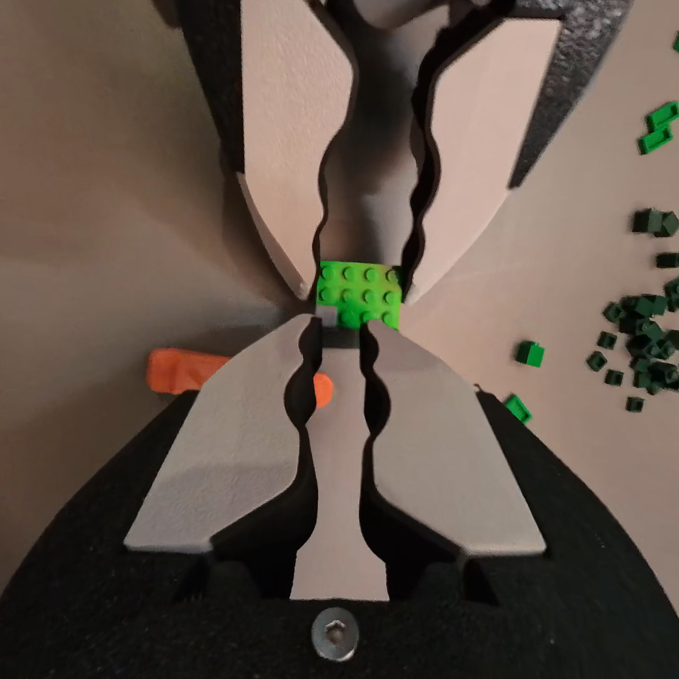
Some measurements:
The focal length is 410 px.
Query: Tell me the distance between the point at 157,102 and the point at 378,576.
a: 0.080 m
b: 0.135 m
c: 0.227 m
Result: c: 0.227 m
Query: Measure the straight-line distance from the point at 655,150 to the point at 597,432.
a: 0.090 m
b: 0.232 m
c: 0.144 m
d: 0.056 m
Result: c: 0.144 m
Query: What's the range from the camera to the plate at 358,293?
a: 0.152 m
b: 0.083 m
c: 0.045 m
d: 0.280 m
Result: a: 0.152 m
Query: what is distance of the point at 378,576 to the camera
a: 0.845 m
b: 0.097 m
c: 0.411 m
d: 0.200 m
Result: d: 0.200 m
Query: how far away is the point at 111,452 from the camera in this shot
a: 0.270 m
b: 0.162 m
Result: b: 0.162 m
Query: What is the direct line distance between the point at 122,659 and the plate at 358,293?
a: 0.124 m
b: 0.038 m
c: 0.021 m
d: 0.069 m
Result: a: 0.124 m
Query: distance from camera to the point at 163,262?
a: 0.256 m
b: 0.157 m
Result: b: 0.157 m
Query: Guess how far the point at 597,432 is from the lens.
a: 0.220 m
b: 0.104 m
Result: a: 0.220 m
